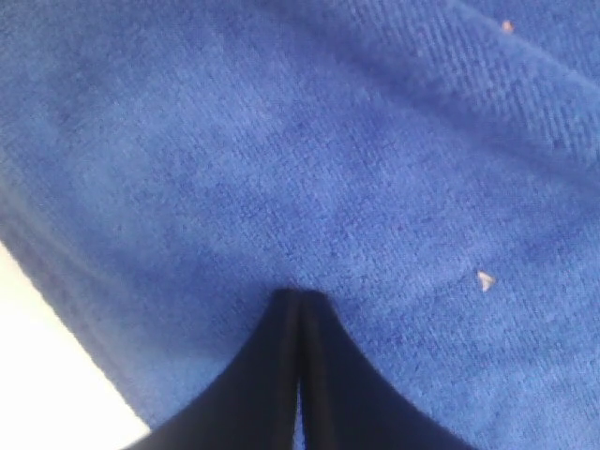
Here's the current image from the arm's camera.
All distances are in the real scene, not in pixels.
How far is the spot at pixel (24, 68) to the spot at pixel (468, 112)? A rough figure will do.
9 cm.
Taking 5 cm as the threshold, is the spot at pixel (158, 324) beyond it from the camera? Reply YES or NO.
YES.
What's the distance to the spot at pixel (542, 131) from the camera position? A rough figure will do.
9 cm.
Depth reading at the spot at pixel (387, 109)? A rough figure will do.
9 cm.
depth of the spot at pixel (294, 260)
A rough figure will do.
10 cm.
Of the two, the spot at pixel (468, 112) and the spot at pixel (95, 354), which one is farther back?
The spot at pixel (95, 354).
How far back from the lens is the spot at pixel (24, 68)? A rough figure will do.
9 cm.
